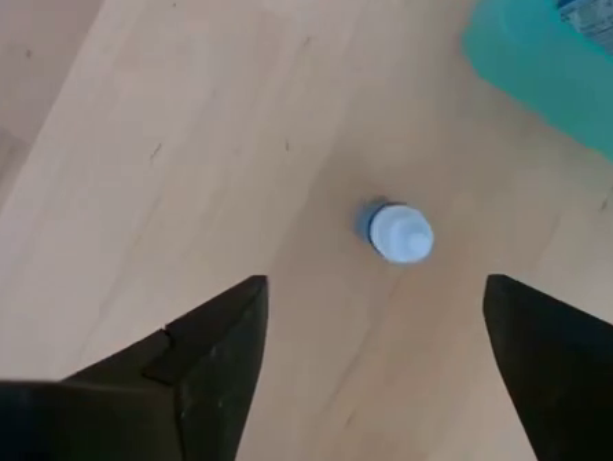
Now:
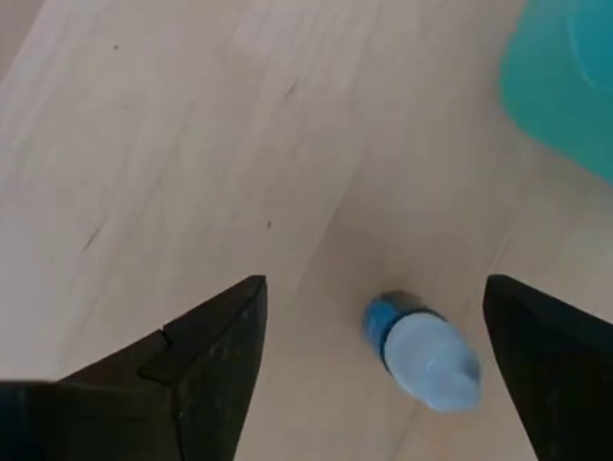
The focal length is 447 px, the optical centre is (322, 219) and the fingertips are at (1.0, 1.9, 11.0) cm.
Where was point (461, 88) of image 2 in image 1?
[433, 45]
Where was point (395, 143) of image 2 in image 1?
[380, 86]
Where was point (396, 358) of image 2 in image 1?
[377, 235]
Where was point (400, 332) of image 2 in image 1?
[379, 218]
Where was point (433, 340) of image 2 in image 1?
[401, 222]
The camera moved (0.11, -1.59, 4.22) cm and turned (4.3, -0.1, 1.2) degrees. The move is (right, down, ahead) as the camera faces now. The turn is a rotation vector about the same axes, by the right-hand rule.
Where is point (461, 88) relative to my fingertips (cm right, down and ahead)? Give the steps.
Match in image 1: (433, 45)
Lens distortion: small
Corrected for the turn = (433, 45) rotated by (-4.3, 0.1, -1.2) degrees = (428, 80)
Parallax in x = 428 - 461 = -33 px
Pixels from centre = 428 - 322 = 106 px
Depth = (focal length * move right - pixels from centre * move ahead) / parallax = (447 * 0.11 - 106 * 4.22) / (-33) = (49.17 - 447.32) / (-33) = -398.15 / (-33) = 12.1 cm
Right of the camera = (x - centre x) * depth / focal length = (461 - 322) * 12.1 / 447 = 3.8 cm
Down from the camera = (y - centre y) * depth / focal length = (88 - 219) * 12.1 / 447 = -3.5 cm
Offset = (right, down, depth) - fingertips = (3.8, -3.5, 12.1) - (1.0, 1.9, 11.0) = (2.8, -5.4, 1.1) cm
Would the fingertips close on that exact spot? no
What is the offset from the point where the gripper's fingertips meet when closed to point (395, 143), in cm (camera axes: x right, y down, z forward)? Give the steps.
Match in image 1: (380, 86)
Lens distortion: small
Corrected for the turn = (380, 86) rotated by (-4.3, 0.1, -1.2) degrees = (377, 121)
Parallax in y = 121 - 143 = -22 px
Pixels from centre = 121 - 219 = -98 px
Depth = (focal length * move down - pixels from centre * move ahead) / parallax = (447 * (-1.59) - (-98) * 4.22) / (-22) = (-710.73 - (-413.56)) / (-22) = -297.17 / (-22) = 13.5 cm
Right of the camera = (x - centre x) * depth / focal length = (395 - 322) * 13.5 / 447 = 2.2 cm
Down from the camera = (y - centre y) * depth / focal length = (143 - 219) * 13.5 / 447 = -2.3 cm
Offset = (right, down, depth) - fingertips = (2.2, -2.3, 13.5) - (1.0, 1.9, 11.0) = (1.2, -4.2, 2.5) cm
Would the fingertips close on that exact spot? no
